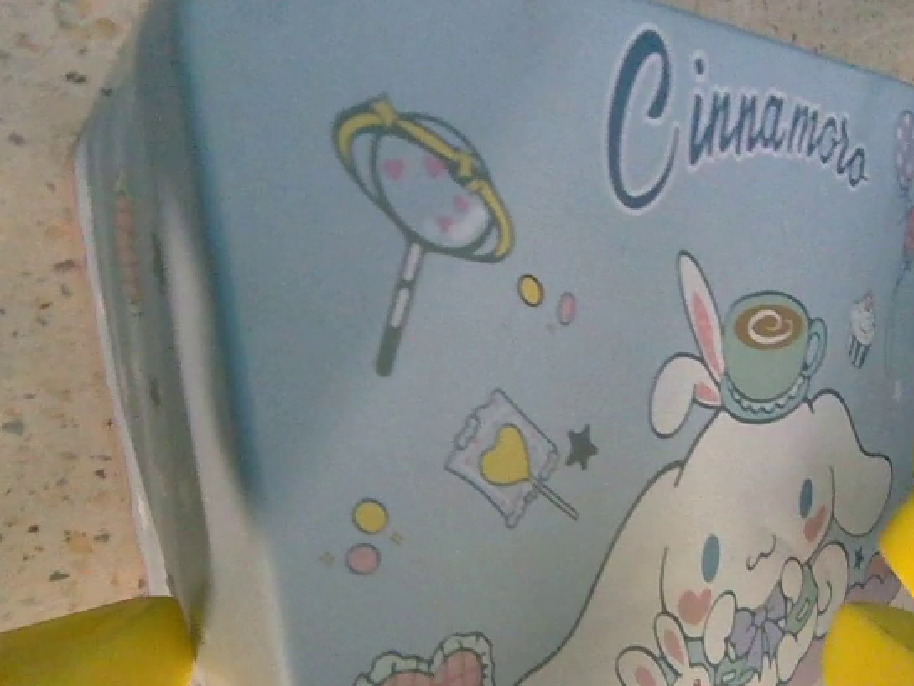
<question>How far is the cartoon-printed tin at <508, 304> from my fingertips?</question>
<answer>1.9 inches.</answer>
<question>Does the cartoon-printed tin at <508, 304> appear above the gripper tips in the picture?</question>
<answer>Yes.</answer>
